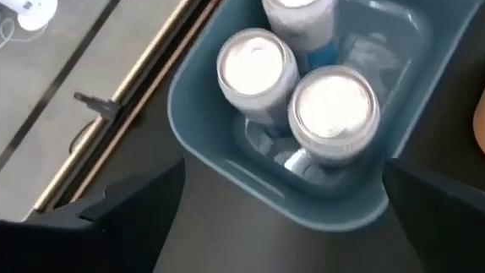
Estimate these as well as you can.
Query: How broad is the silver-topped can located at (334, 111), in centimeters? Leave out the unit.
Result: 6.1
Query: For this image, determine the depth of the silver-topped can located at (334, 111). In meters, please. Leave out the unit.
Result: 0.186
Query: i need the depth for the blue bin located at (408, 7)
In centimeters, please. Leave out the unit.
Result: 30.9
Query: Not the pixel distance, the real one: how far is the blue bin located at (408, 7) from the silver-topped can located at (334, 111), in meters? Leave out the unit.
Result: 0.212
